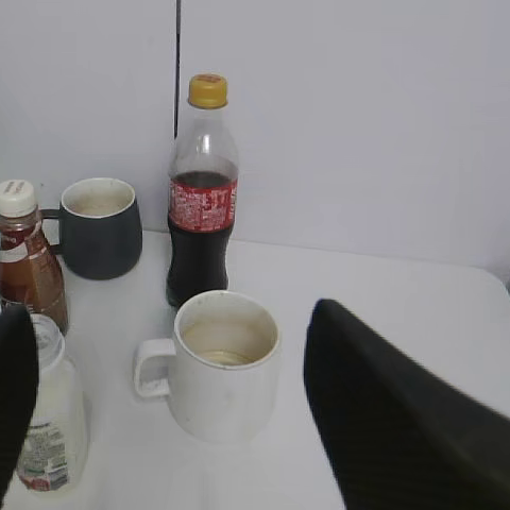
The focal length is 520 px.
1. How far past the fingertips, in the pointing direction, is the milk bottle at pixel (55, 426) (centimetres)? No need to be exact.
15 centimetres
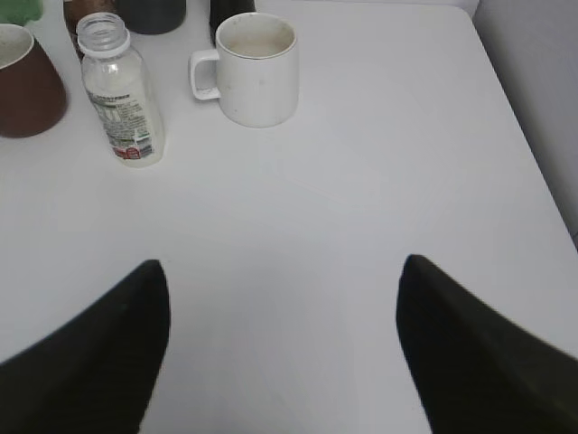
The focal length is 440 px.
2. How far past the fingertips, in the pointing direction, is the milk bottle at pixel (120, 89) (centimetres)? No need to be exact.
28 centimetres
